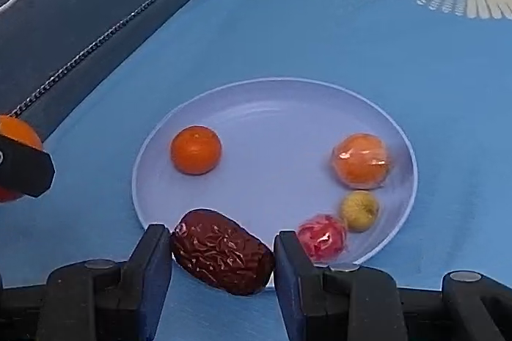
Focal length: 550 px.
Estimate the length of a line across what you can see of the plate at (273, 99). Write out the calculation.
Real span ≈ 20.2 cm
Opposite edges: (147, 135), (416, 194)
Span in pixels = √((416 - 147)² + (194 - 135)²) = 275 px
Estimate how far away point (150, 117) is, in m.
0.47
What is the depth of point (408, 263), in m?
0.33
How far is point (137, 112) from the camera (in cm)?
47.4
